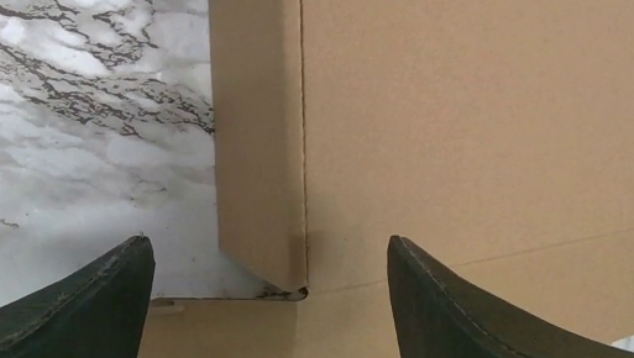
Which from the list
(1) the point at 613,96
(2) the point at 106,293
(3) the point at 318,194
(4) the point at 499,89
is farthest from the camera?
(1) the point at 613,96

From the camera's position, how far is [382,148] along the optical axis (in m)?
0.170

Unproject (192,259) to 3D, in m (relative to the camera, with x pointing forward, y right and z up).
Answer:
(0.206, -0.049, -0.031)

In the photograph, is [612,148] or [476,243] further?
[612,148]

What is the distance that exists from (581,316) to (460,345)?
17.8 cm

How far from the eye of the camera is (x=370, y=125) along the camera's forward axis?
167mm

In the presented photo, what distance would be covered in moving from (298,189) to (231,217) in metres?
0.047

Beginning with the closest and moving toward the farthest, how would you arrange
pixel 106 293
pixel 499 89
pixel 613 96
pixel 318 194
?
pixel 106 293 → pixel 318 194 → pixel 499 89 → pixel 613 96

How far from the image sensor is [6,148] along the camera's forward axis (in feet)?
0.556

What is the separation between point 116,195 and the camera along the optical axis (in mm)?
189

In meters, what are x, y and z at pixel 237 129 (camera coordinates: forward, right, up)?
(0.184, -0.027, 0.017)

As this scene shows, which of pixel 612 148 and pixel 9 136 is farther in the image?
pixel 612 148

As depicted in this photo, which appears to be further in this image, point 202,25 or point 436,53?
point 202,25

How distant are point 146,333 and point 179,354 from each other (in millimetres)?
12

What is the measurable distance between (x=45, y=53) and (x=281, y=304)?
0.112 metres

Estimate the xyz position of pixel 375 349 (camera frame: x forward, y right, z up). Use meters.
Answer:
(0.180, 0.019, -0.057)

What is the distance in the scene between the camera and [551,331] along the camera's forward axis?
8.4cm

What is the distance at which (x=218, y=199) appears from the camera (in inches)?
8.13

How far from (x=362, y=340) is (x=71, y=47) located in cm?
13.8

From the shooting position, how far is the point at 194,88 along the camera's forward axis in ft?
0.654

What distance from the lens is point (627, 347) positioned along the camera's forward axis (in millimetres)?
377

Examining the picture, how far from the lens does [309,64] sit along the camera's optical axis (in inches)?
6.07

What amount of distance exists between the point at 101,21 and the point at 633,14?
0.213 meters
